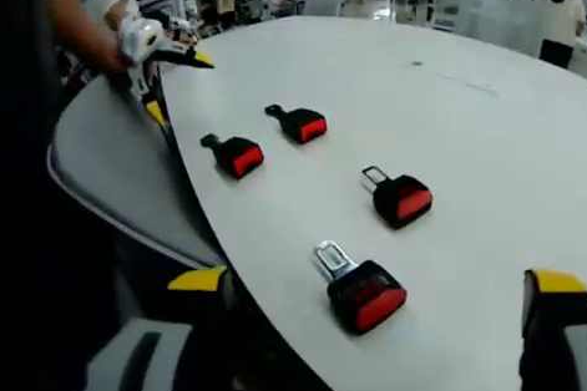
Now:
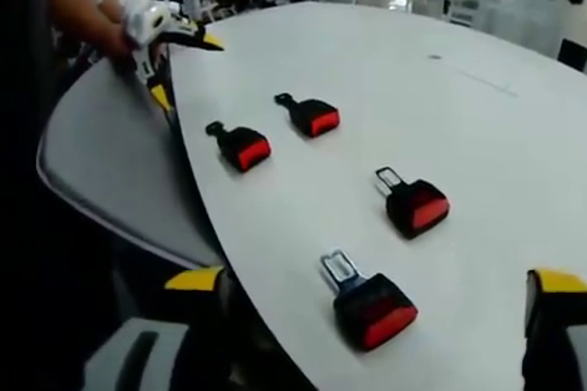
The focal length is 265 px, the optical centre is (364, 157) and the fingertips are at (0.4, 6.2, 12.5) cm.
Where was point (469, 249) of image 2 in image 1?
[454, 237]
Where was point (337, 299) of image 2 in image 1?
[330, 286]
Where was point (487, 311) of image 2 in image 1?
[476, 294]
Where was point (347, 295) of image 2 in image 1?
[339, 282]
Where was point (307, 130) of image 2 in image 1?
[297, 137]
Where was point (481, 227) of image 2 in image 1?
[466, 216]
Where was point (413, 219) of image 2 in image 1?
[398, 210]
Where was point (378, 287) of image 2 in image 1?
[368, 272]
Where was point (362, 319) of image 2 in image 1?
[354, 302]
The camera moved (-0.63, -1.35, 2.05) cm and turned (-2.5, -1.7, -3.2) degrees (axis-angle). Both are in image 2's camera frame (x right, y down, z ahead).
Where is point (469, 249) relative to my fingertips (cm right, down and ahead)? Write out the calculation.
Match in image 1: (454, 237)
Lens distortion: too large to triangulate
Depth ≈ 22.5 cm
Right of the camera ≈ 9.8 cm
Down from the camera ≈ 8.7 cm
From the fingertips = (right, down, depth) - fingertips = (9.8, 8.7, 22.5) - (0.4, 6.2, 12.5) = (9.4, 2.5, 10.0) cm
If I closed now, would that point be between the fingertips? no
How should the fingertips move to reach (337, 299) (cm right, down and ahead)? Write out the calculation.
Match in image 1: (330, 286)
Lens distortion: too large to triangulate
Depth ≈ 17.3 cm
Right of the camera ≈ -2.0 cm
Down from the camera ≈ 10.4 cm
From the fingertips = (right, down, depth) - fingertips = (-2.0, 10.4, 17.3) - (0.4, 6.2, 12.5) = (-2.4, 4.2, 4.8) cm
If I closed now, would that point be between the fingertips? no
